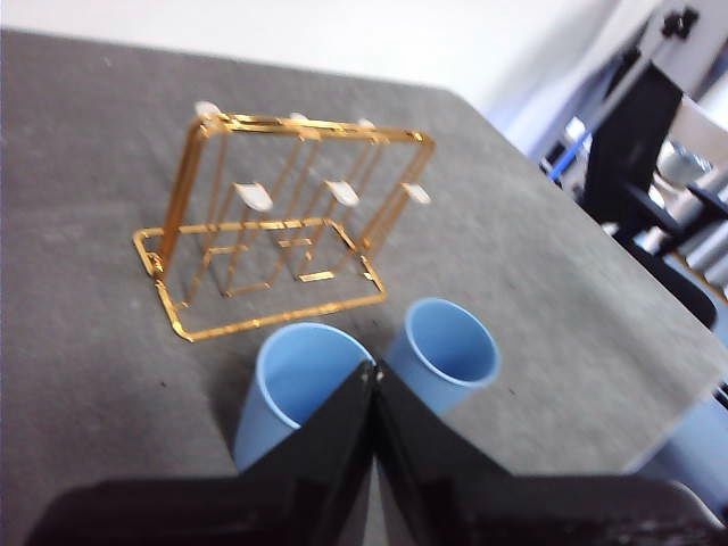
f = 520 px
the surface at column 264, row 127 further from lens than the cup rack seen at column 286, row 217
No
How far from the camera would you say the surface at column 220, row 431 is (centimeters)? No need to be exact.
That's 38 cm.
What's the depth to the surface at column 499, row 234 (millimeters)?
The camera is 779 mm from the surface at column 499, row 234.
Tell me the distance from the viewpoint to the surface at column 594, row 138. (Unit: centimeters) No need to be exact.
The depth is 149 cm.
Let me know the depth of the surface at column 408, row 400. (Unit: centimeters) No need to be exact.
I'd estimate 11 cm.
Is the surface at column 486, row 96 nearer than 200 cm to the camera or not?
Yes
